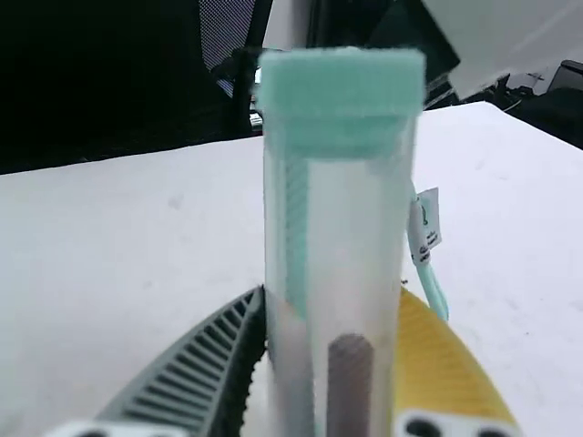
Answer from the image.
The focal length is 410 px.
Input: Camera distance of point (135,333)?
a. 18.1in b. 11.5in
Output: b
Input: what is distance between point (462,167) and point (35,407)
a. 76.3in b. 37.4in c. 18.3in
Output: c
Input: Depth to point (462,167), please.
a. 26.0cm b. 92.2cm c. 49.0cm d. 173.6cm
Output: c
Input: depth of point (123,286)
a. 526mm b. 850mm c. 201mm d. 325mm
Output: d
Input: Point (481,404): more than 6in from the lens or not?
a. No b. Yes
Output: a
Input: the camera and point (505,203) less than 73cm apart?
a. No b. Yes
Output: b
